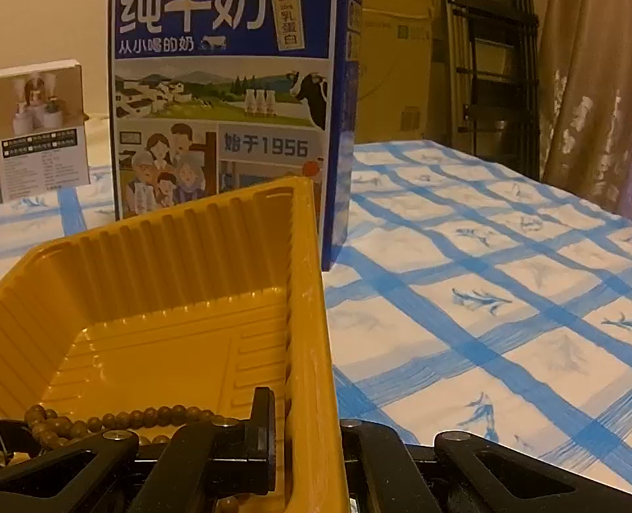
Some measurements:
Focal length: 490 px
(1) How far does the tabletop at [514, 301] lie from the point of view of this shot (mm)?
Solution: about 407 mm
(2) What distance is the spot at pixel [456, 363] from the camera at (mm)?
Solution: about 320 mm
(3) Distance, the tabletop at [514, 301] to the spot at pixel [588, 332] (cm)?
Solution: about 7.3 cm
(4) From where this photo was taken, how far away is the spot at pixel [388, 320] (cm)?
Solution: about 36.6 cm
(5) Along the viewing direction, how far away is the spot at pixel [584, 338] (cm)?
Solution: about 35.5 cm
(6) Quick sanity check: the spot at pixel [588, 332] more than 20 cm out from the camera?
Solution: yes
